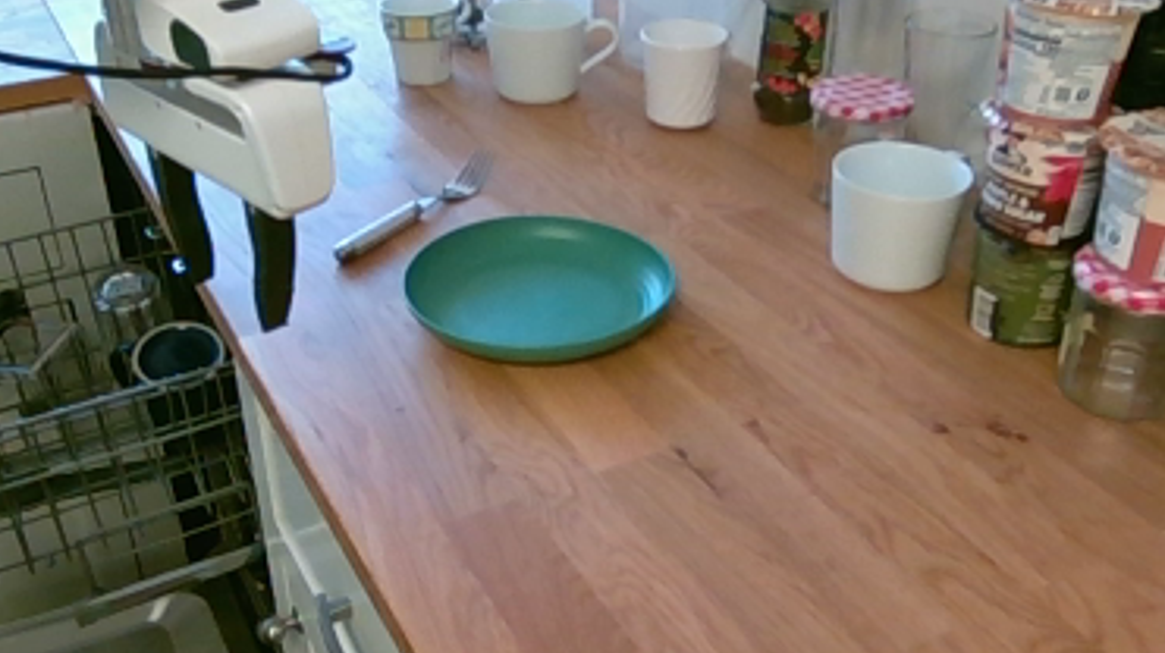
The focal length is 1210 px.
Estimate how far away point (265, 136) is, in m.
0.632
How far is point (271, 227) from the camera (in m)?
0.702
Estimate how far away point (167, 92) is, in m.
0.703
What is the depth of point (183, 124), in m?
0.698
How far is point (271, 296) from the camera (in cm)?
73.2
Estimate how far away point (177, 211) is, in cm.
76.9
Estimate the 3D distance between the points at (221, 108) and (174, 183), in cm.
11.5
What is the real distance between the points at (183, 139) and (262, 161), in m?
0.094
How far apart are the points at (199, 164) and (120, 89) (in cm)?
8.8
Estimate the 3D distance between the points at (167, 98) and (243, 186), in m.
0.081
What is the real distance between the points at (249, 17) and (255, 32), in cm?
1.5
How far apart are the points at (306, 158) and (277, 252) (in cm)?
8.4
